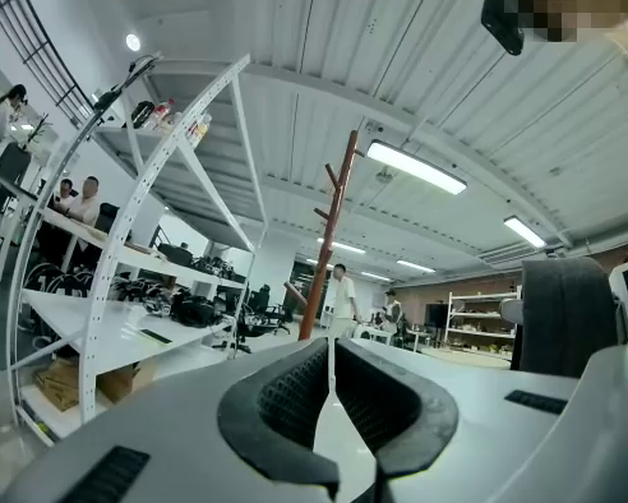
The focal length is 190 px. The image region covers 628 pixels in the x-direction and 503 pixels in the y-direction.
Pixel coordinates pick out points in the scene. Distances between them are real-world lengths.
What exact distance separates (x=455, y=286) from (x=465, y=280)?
0.331 meters

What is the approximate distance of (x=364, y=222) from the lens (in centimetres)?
395.8

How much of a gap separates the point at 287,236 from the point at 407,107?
4.365 meters

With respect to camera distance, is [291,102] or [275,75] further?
[291,102]

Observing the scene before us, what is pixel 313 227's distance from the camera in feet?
16.184

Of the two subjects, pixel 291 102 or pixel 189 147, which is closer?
pixel 189 147

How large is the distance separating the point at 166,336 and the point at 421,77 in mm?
2540

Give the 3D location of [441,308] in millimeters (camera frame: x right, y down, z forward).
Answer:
(3452, 1591, 4547)

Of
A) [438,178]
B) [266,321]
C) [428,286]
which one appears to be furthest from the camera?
[428,286]

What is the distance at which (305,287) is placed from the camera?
5.527 metres

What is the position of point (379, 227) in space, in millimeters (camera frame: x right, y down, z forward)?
(1411, -510, 3978)

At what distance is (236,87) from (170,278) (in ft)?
14.727

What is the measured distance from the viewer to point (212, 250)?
2401 millimetres

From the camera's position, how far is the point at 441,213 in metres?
2.876

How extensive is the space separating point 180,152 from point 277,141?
212.4 cm

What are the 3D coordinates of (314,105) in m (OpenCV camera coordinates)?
(-0.017, -1.534, 1.732)

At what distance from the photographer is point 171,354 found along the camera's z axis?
1565 millimetres

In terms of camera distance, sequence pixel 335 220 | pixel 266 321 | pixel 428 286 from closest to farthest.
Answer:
pixel 335 220, pixel 266 321, pixel 428 286

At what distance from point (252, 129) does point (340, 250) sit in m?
3.524

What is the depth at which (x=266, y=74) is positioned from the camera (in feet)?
4.384

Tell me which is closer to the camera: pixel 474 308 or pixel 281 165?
pixel 281 165

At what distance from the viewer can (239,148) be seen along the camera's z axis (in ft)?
3.765

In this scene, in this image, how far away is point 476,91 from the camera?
1.003m
